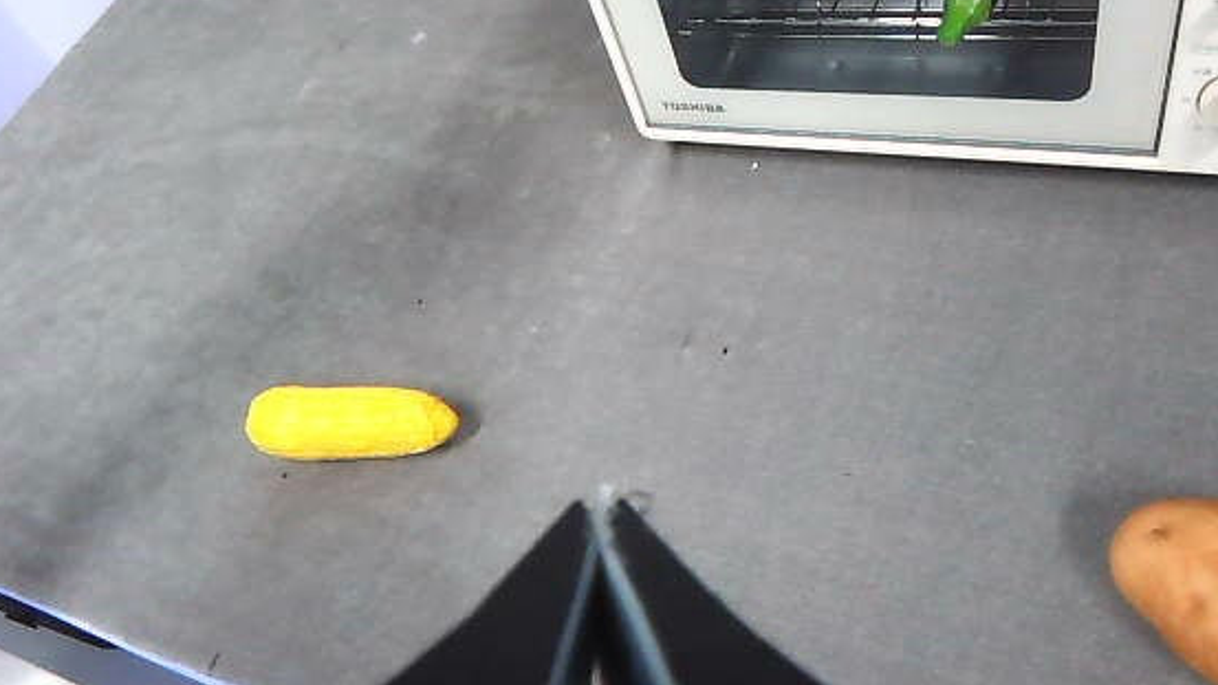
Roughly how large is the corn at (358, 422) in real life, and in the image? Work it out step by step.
Physical span ≈ 12.7 cm
Edge pixels: (247, 422), (457, 422)
Span in the image = 457 - 247 = 210 px
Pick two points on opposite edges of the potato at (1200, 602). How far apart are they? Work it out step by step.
Physical span ≈ 6.5 cm
Edge pixels: (1200, 498), (1200, 670)
Span in the image = 670 - 498 = 172 px
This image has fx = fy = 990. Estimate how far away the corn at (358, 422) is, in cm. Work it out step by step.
Depth = focal length × physical span / span in the image = 990 × 12.7 / 210 = 59.9 cm
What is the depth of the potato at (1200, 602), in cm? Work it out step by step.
Depth = focal length × physical span / span in the image = 990 × 6.5 / 172 = 37.4 cm
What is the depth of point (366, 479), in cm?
58.5
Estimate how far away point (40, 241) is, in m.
0.82
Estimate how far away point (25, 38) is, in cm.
159.8
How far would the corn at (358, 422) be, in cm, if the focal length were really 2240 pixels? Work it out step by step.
Depth = focal length × physical span / span in the image = 2240 × 12.7 / 210 = 135.5 cm
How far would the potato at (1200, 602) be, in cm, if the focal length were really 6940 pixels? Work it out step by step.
Depth = focal length × physical span / span in the image = 6940 × 6.5 / 172 = 262.3 cm
